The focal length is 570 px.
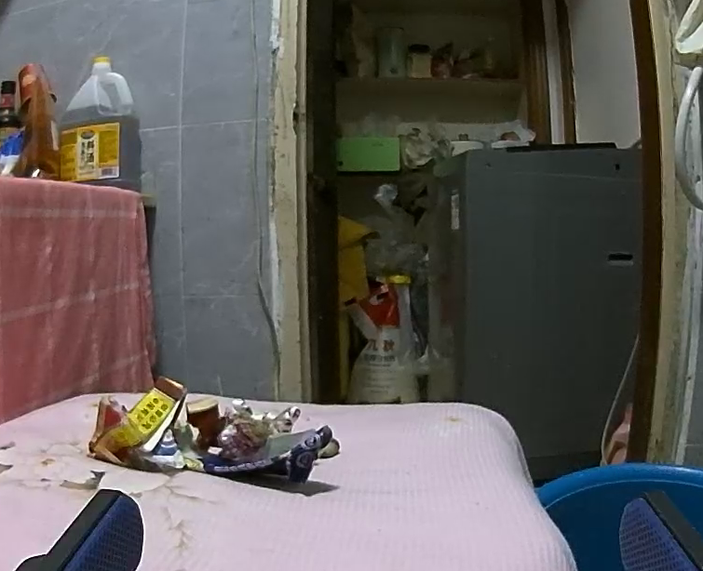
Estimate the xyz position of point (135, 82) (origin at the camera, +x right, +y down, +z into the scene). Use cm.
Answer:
(-38.6, -36.8, 92.9)

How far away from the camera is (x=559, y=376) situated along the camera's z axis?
131.8 cm

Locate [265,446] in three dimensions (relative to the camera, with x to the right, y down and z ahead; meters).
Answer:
(-0.062, 0.114, 0.393)

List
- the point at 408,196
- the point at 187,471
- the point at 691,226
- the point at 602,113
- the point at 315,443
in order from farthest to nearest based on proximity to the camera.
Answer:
the point at 408,196, the point at 602,113, the point at 691,226, the point at 187,471, the point at 315,443

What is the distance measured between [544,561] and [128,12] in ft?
3.472

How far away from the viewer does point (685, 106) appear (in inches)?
30.21

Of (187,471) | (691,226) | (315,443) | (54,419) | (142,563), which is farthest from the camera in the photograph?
(691,226)

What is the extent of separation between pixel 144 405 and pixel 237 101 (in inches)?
26.84

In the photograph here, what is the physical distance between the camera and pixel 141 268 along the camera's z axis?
86.3cm

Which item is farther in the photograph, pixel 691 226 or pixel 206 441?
pixel 691 226

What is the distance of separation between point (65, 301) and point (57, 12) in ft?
2.185

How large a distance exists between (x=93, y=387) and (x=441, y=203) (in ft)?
3.631

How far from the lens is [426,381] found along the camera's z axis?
6.231 ft

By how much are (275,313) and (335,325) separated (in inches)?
34.75

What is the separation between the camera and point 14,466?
0.357m

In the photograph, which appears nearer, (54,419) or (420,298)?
(54,419)

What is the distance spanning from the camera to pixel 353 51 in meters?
2.157

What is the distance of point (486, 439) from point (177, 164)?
73.3 cm

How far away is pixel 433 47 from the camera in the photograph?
85.20 inches

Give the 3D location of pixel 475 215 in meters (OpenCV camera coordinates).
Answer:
(0.282, -0.163, 1.286)

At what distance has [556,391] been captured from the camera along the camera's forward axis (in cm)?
132.2

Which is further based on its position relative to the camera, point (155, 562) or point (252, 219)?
point (252, 219)

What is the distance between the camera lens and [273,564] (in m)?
0.255
